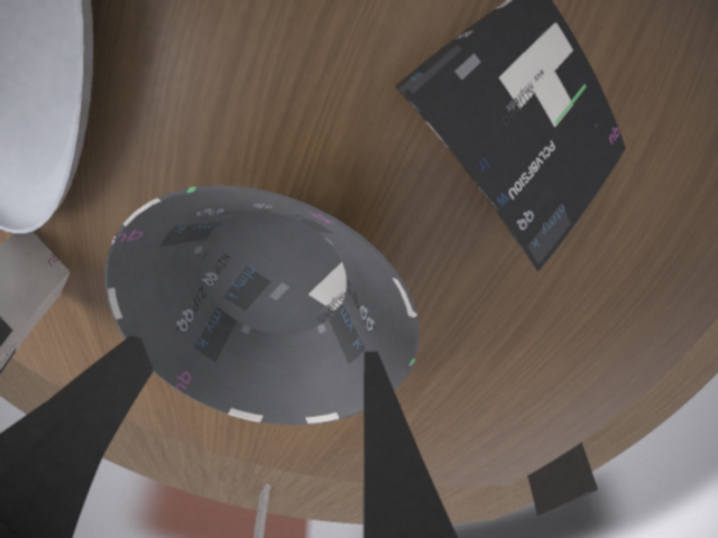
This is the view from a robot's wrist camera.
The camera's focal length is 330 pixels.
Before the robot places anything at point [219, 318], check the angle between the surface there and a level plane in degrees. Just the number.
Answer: 57
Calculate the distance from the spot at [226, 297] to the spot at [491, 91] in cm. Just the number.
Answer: 16.7
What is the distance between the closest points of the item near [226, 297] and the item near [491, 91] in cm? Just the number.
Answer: 4.3
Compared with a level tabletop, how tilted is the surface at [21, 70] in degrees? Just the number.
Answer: 0
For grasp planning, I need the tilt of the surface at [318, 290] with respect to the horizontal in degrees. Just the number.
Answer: 0
